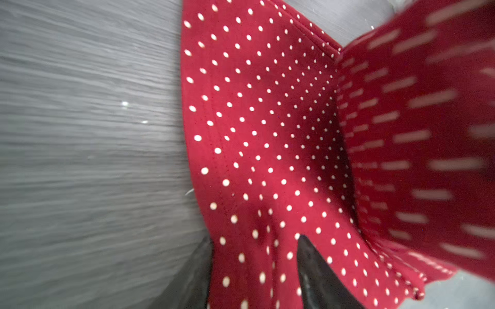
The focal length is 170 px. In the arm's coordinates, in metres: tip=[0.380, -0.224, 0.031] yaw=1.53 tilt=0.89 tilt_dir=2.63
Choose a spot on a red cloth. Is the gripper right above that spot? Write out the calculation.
Red cloth: pixel (267, 120)
Where the gripper would land: (244, 245)
Gap right in the picture ~ 0.018 m
Gap up in the picture ~ 0.079 m
Picture right, in the arm's axes = (cos(yaw), sin(yaw)) = (cos(1.53), sin(1.53)) = (0.041, 0.999)
Picture up, in the arm's axes = (-sin(yaw), cos(yaw)) = (-0.999, 0.041)
Move = gap right * picture right + gap up * picture up = 0.018 * (0.041, 0.999) + 0.079 * (-0.999, 0.041) = (-0.078, 0.021) m
Target = tip + move = (0.380, -0.224) + (-0.078, 0.021) = (0.302, -0.203) m
Length of the move = sqrt((-0.078)**2 + 0.021**2) = 0.081 m
Lined up (within 0.02 m)? 0.081 >= 0.02, so no
